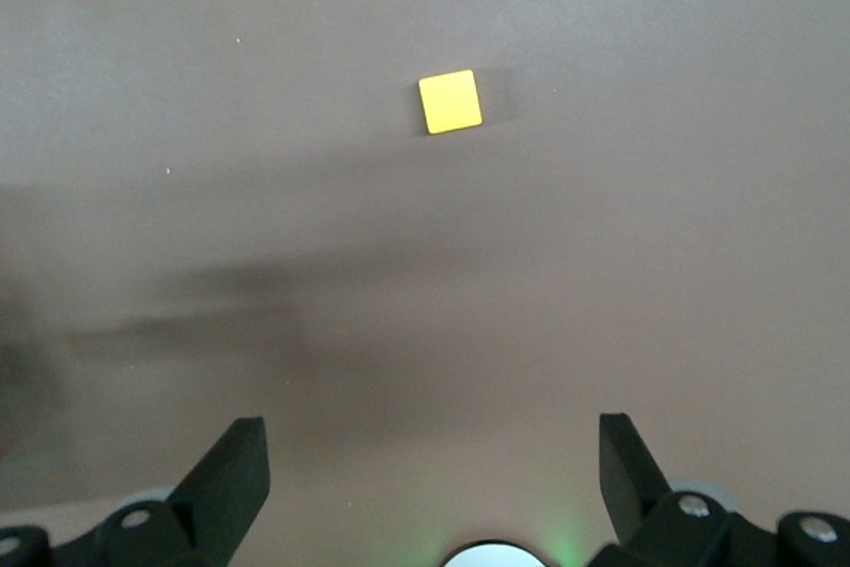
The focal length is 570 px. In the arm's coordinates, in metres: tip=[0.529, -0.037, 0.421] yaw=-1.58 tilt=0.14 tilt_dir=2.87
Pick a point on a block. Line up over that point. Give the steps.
Block: pixel (450, 101)
Spot straight below the gripper: (471, 172)
Gap right in the picture ≈ -0.018 m
Gap up in the picture ≈ 0.073 m
Picture right, in the arm's axes = (cos(yaw), sin(yaw)) = (cos(-1.58), sin(-1.58)) = (-0.009, -1.000)
Picture up, in the arm's axes = (-sin(yaw), cos(yaw)) = (1.000, -0.009)
Move = gap right * picture right + gap up * picture up = -0.018 * (-0.009, -1.000) + 0.073 * (1.000, -0.009) = (0.073, 0.017) m
Target = tip + move = (0.529, -0.037) + (0.073, 0.017) = (0.602, -0.020) m
Length of the move = sqrt(0.073^2 + 0.017^2) = 0.075 m
Lined up before the move (within 0.02 m)? 0.075 >= 0.02, so no
